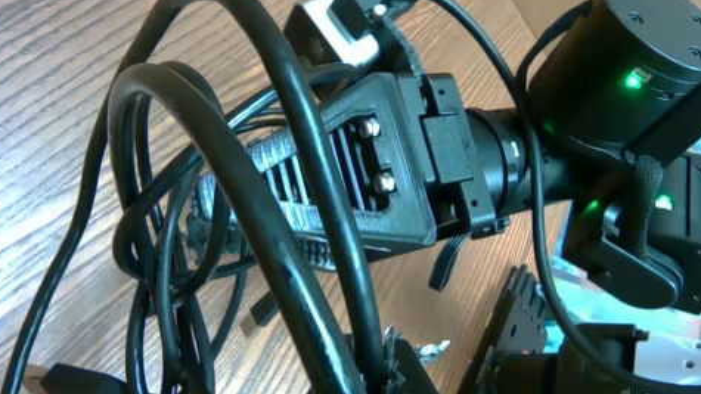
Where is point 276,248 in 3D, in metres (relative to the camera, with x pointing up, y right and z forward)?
(-0.007, -0.010, 0.068)

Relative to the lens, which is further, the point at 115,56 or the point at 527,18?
the point at 527,18

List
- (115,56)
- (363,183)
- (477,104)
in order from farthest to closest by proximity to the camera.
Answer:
(477,104) > (115,56) > (363,183)

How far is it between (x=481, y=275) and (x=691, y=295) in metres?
0.33

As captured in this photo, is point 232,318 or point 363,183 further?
point 232,318

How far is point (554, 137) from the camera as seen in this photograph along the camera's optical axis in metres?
0.21

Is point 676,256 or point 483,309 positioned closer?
point 676,256

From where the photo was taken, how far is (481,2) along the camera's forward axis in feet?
2.29

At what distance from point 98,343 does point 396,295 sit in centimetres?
25.0

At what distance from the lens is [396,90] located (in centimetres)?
17.4

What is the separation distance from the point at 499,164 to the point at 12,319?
27.7 centimetres

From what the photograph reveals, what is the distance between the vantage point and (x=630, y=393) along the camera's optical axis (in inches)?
13.14

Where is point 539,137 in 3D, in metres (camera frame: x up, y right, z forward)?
(0.027, 0.085, 0.210)

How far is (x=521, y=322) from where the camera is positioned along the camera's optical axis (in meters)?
0.52

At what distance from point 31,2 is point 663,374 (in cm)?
50.7

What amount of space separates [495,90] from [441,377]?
1.286 ft

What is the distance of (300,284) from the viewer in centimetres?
6.8

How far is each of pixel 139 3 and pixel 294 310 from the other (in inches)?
14.95

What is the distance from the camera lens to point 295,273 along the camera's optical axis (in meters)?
0.07

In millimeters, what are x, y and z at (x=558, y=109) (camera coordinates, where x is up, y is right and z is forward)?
(37, 89, 198)

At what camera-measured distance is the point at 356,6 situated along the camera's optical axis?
0.654ft

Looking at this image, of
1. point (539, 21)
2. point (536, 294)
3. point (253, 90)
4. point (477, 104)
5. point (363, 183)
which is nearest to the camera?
point (363, 183)

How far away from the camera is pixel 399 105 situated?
0.17 m
